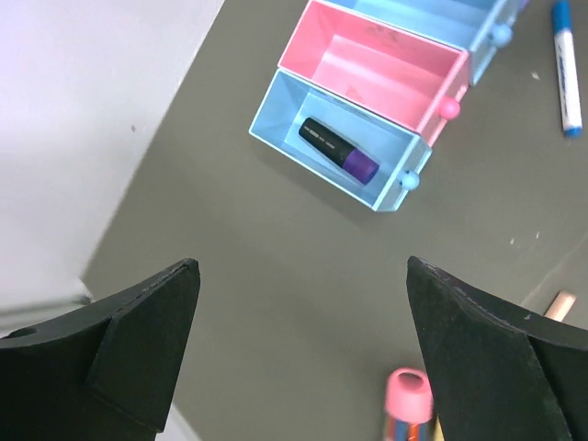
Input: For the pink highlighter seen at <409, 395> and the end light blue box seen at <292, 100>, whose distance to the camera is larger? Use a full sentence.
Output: Given the pink highlighter seen at <409, 395> and the end light blue box seen at <292, 100>, the farther one from the lens is the end light blue box.
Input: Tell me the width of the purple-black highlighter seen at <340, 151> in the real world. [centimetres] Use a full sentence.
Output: The real-world width of the purple-black highlighter seen at <340, 151> is close to 2.6 centimeters.
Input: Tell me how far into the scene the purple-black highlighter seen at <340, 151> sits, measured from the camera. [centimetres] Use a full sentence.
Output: The camera sees the purple-black highlighter seen at <340, 151> at a depth of 39.4 centimeters.
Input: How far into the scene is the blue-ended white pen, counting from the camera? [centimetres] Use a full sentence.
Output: Relative to the camera, the blue-ended white pen sits at a depth of 31.7 centimeters.
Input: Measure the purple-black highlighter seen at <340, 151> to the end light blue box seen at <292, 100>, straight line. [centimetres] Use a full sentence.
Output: The purple-black highlighter seen at <340, 151> and the end light blue box seen at <292, 100> sit about 8.5 centimeters from each other.
